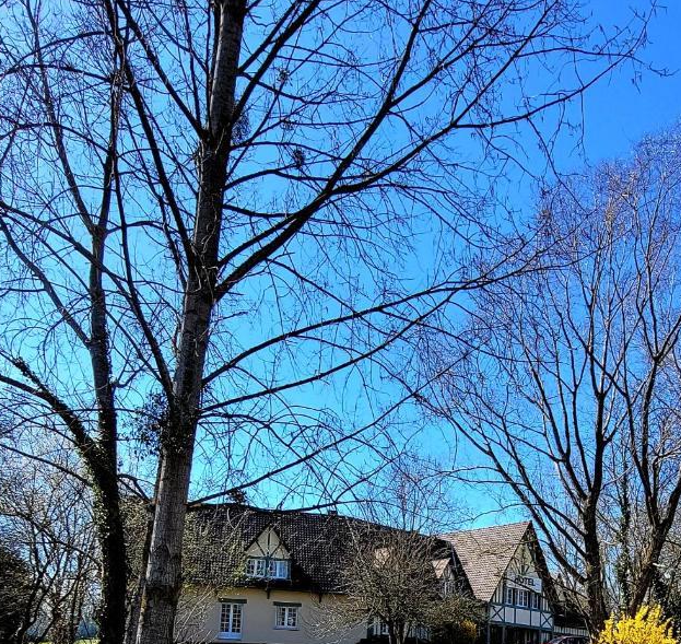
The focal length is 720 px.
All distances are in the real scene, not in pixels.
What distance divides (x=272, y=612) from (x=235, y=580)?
17.6 meters

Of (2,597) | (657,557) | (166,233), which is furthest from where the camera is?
(657,557)

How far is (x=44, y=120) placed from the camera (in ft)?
16.4

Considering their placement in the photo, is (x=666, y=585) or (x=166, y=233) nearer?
(x=166, y=233)

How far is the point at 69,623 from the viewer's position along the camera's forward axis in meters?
12.3

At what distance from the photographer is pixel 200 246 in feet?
20.1

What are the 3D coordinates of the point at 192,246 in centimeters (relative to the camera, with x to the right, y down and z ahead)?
(-120, -60, 583)

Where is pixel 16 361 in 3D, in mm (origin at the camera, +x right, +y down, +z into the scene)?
(-2805, 338, 6023)

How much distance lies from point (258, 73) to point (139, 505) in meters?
5.74

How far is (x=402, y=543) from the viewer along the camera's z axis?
75.6 ft

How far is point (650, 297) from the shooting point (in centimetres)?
1633

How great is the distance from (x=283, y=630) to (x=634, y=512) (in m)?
23.1

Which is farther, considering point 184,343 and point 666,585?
point 666,585

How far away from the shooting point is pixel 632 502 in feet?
53.6

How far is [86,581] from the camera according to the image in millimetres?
12098

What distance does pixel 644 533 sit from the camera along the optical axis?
51.5 feet

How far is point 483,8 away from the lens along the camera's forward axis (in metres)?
5.63

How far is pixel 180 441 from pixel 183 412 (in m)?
0.26

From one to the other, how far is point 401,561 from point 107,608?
52.4 ft

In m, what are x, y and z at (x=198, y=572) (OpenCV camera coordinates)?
(-3.27, 5.75, 15.90)

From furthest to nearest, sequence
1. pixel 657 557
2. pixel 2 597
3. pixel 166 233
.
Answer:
pixel 657 557 → pixel 2 597 → pixel 166 233

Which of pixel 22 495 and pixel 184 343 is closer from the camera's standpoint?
pixel 184 343

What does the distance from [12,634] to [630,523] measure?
42.3 feet
